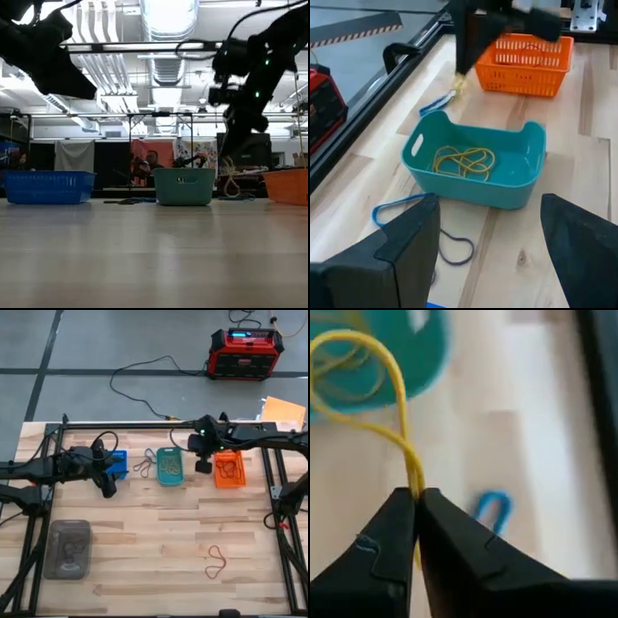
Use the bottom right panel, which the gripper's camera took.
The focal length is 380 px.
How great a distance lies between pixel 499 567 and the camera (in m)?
0.067

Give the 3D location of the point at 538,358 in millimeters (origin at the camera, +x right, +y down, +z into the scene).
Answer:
(45, -67, 246)

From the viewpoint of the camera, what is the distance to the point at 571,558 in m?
0.244

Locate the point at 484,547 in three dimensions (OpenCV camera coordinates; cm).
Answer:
(0.3, 1.6, 7.4)

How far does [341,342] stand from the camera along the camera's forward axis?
18.5 cm

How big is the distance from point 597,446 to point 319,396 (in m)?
0.176

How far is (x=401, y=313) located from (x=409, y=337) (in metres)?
0.015

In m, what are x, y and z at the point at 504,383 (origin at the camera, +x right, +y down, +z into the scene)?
(0.023, -0.049, 0.233)

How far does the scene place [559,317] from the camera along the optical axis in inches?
10.08

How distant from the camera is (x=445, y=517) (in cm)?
8.7

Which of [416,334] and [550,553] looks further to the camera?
[550,553]

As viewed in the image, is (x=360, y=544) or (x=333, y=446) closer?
(x=360, y=544)

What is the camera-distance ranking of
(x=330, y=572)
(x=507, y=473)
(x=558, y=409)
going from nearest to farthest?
(x=330, y=572) < (x=507, y=473) < (x=558, y=409)

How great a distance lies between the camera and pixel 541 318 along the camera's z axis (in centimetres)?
24.9

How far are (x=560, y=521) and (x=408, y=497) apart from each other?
164mm

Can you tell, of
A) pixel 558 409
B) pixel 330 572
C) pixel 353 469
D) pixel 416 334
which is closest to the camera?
pixel 330 572

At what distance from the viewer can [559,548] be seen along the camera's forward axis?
24.1 centimetres

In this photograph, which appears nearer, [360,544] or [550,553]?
[360,544]

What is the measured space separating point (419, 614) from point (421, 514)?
127 millimetres

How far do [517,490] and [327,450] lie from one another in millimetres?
112

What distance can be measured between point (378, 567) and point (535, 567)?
2.7cm

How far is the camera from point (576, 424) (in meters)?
0.255

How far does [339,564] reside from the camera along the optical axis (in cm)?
6.2
